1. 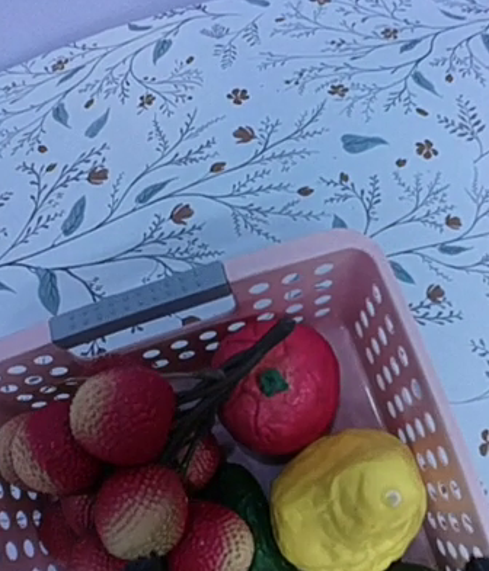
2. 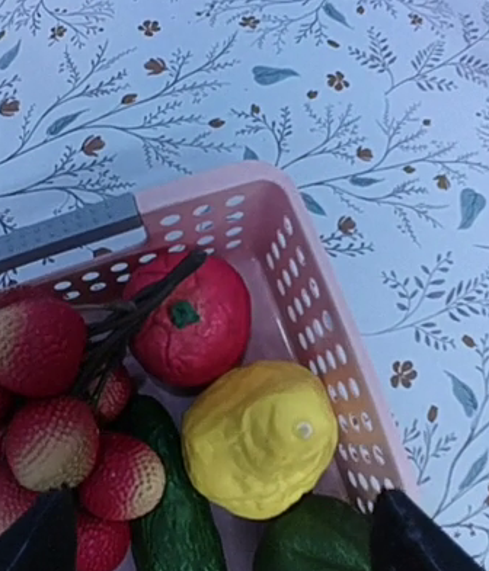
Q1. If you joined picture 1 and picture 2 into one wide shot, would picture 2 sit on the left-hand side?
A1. No.

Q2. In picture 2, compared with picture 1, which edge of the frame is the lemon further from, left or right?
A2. Right.

